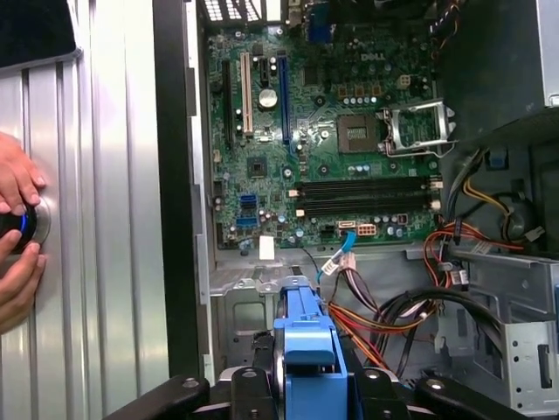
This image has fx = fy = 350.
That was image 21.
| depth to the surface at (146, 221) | 39 cm |
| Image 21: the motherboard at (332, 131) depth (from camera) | 38 cm |
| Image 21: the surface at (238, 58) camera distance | 38 cm |
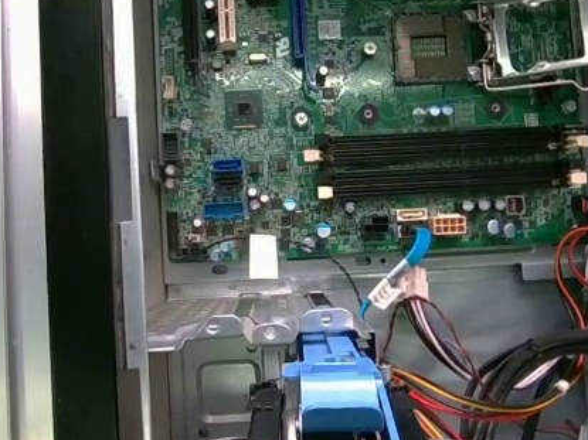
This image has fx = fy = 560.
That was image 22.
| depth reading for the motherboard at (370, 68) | 33 cm |
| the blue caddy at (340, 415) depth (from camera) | 12 cm |
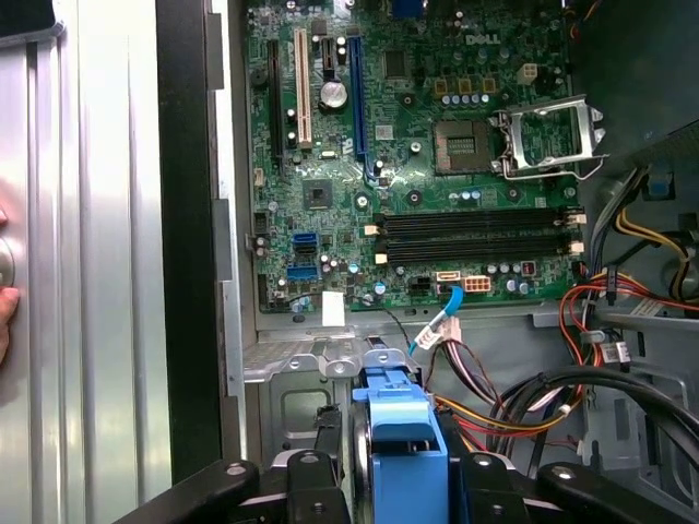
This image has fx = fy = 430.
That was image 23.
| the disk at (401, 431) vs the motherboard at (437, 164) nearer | the disk |
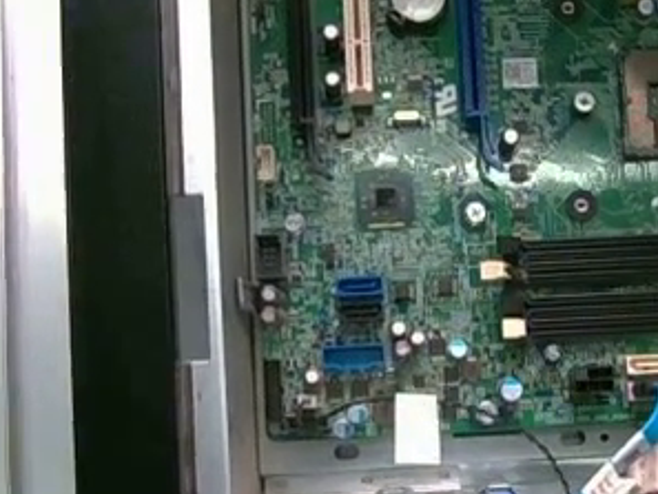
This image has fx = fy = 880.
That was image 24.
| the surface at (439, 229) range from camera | 32 cm |
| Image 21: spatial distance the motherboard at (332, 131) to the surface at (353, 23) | 12 cm |
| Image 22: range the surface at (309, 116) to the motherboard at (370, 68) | 5 cm |
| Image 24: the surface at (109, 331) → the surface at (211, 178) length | 4 cm |
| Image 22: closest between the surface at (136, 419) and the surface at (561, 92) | the surface at (136, 419) |
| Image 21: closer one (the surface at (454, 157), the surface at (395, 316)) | the surface at (395, 316) |
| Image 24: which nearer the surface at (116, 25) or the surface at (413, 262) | the surface at (116, 25) |
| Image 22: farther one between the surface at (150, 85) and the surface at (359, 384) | the surface at (150, 85) |
